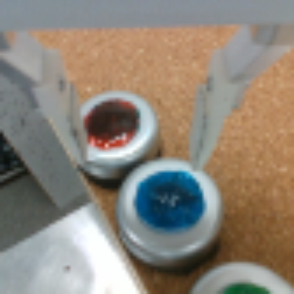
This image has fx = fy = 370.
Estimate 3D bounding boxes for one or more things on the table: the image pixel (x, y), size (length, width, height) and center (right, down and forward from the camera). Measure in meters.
blue and silver button: [169, 211], [0.066, 0.064, 0.047], [0.016, 0.046, 0.242] m

